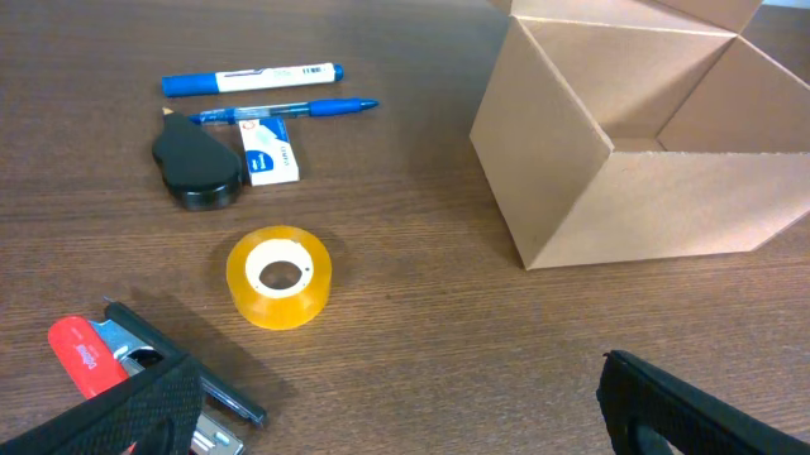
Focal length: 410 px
Distance check: which is closer to the gripper's fingertips, the tape roll at (x=280, y=309) or the box at (x=266, y=139)?
A: the box
B: the tape roll
Answer: B: the tape roll
which way do i move the gripper sideways to get away from the blue pen at (x=324, y=108)?
A: left
B: right
Answer: B: right
Relative to the tape roll at (x=280, y=309), is the blue pen at (x=324, y=108) farther from or closer to the camera?
A: farther
B: closer
Answer: A: farther
relative to the blue pen at (x=324, y=108), is the tape roll at (x=280, y=309) down or up in the photo
A: down
B: up
Answer: A: down
